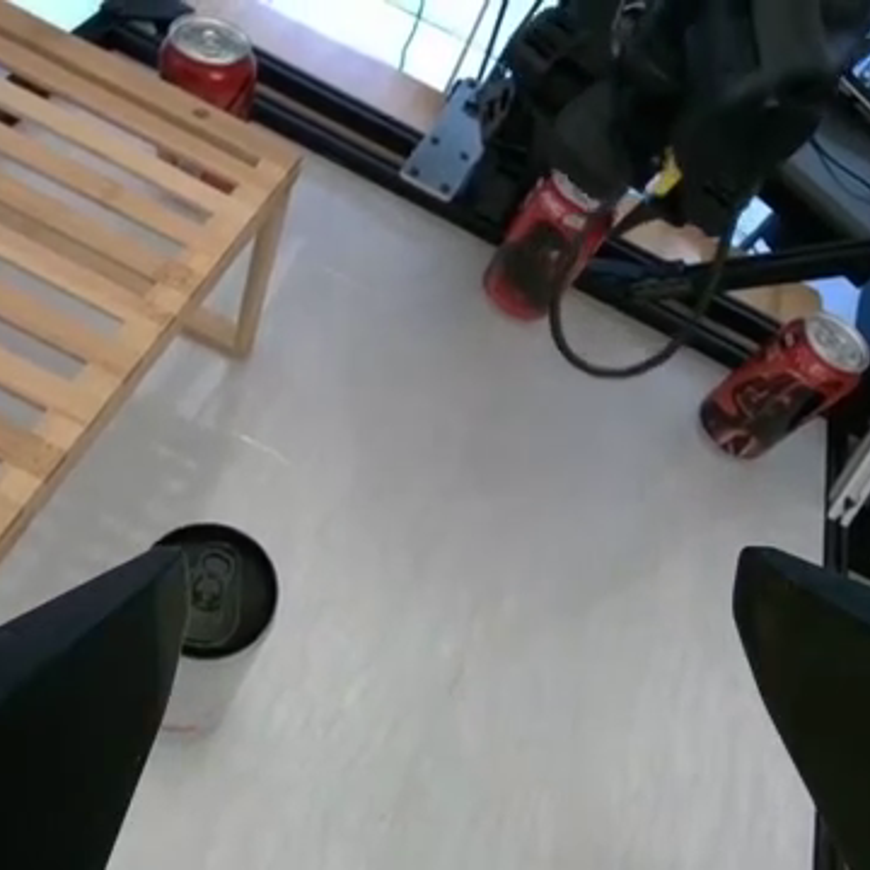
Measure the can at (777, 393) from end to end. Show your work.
Physical size: about 12.7 cm
Edges: (721, 445), (851, 327)
Size in pixels = sqrt((851 - 721)^2 + (445 - 327)^2) = 176 px
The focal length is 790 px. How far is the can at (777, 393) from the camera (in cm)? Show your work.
Depth = focal length * physical size / size in pixels = 790 * 12.7 / 176 = 57.0 cm
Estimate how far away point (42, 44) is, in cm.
40.1
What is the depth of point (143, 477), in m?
0.479
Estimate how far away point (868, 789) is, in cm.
8.0
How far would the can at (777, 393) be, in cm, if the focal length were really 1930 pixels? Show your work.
Depth = focal length * physical size / size in pixels = 1930 * 12.7 / 176 = 139.3 cm
